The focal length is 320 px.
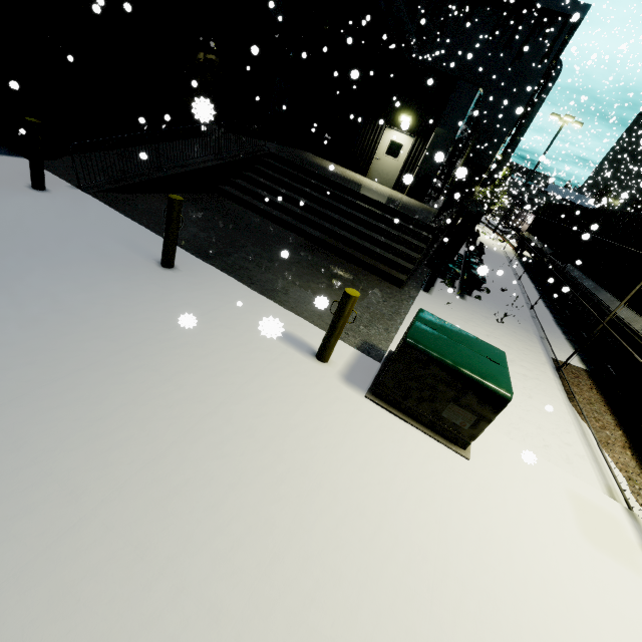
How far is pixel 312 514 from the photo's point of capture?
280 cm

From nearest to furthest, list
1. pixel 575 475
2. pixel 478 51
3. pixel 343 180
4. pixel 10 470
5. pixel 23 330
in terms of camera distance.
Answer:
pixel 10 470 < pixel 23 330 < pixel 575 475 < pixel 343 180 < pixel 478 51

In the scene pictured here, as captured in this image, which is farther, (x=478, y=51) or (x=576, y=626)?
(x=478, y=51)

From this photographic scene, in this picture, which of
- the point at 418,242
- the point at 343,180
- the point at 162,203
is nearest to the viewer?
the point at 162,203

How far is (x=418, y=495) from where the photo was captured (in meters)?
3.35

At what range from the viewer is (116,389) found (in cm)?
312

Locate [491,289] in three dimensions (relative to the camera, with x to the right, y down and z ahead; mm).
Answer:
(6861, -1275, 12953)

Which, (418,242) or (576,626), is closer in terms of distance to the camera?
(576,626)

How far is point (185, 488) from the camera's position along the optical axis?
2605 millimetres

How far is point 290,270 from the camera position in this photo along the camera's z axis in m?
7.20

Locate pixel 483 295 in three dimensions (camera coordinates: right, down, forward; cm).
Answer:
(591, -93, 1172)

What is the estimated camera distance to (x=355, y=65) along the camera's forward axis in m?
15.3

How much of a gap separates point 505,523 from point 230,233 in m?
7.39

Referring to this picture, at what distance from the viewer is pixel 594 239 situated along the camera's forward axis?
42.9ft

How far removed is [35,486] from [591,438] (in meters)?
7.94

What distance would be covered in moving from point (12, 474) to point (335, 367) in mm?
3413

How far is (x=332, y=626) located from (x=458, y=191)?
108ft

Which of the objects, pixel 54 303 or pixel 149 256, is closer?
pixel 54 303

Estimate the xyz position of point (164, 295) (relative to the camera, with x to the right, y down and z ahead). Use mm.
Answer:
(-2289, -373, 4680)

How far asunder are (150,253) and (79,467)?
398 cm

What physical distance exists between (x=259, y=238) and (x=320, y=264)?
5.57 ft

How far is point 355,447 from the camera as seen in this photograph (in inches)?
141

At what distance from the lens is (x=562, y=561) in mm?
3301
